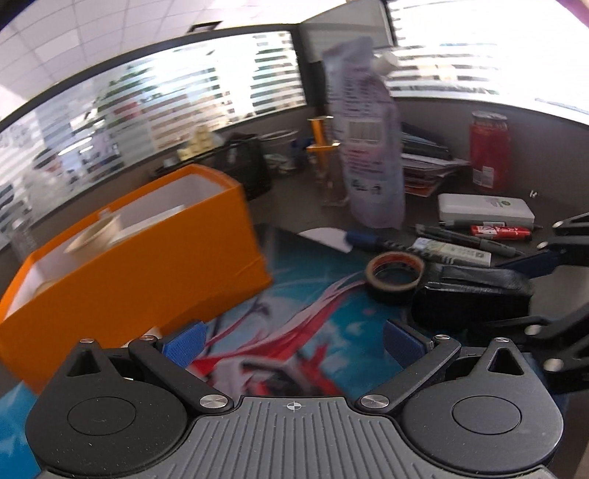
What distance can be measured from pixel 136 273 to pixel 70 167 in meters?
0.37

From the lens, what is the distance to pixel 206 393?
6.5 cm

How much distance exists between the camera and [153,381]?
71mm

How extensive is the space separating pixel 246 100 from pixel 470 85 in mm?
431

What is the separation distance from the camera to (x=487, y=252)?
0.746 ft

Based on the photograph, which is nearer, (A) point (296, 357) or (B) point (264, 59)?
(A) point (296, 357)

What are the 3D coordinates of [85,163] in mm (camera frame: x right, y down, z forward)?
(-377, -162, 367)

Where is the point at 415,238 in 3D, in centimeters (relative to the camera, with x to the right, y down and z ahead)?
(12.8, -1.7, 27.6)

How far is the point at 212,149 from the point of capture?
1.515 ft

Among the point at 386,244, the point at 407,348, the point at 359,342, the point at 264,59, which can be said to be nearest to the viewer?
the point at 407,348

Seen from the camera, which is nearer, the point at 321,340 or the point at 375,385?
the point at 375,385

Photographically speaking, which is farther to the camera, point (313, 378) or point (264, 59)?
point (264, 59)

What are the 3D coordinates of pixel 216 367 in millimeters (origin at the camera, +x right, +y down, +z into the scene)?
(-61, 87, 192)

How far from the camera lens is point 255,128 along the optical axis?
20.92 inches

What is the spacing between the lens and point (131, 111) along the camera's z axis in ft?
1.26

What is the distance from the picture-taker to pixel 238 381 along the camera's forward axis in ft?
0.59

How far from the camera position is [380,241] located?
266 millimetres

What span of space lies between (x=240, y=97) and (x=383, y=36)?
1.018 ft

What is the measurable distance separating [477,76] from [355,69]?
238mm

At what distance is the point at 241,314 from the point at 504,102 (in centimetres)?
45.4

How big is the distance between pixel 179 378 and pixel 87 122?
0.51 metres

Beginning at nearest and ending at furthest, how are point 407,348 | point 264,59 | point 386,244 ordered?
1. point 407,348
2. point 386,244
3. point 264,59

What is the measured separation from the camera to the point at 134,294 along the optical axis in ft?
0.61
